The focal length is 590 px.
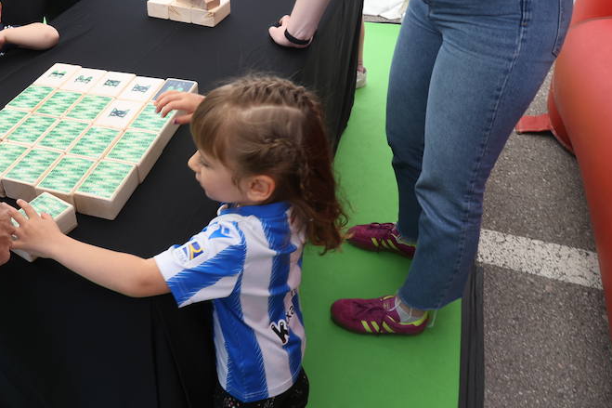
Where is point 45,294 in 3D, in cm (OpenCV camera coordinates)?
(-51, 18, 109)

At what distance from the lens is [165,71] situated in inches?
62.2

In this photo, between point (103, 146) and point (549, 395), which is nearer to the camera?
point (103, 146)

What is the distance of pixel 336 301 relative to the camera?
2115 millimetres

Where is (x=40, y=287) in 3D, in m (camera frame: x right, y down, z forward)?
(-0.51, 0.16, 1.08)

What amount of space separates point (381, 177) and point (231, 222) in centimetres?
180

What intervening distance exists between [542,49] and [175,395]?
1.09 m

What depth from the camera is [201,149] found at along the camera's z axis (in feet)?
3.52

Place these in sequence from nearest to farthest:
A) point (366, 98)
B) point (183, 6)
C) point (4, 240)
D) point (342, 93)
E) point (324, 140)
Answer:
point (4, 240), point (324, 140), point (183, 6), point (342, 93), point (366, 98)

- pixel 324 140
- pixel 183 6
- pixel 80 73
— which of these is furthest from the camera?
pixel 183 6

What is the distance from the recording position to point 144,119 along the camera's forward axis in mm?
1313

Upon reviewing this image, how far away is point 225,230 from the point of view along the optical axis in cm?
103

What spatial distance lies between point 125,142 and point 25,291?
0.37 metres

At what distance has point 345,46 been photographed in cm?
252

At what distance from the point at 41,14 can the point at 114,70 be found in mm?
756

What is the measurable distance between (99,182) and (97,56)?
2.29 ft

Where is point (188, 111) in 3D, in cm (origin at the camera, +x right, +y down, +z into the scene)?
(-28, -22, 137)

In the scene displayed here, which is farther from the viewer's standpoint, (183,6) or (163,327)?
(183,6)

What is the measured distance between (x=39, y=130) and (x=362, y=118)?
83.9 inches

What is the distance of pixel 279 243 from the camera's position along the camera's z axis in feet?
3.59

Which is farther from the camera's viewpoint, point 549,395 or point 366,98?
point 366,98

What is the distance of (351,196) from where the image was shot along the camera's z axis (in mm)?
2648

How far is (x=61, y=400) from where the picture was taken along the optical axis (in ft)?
4.58
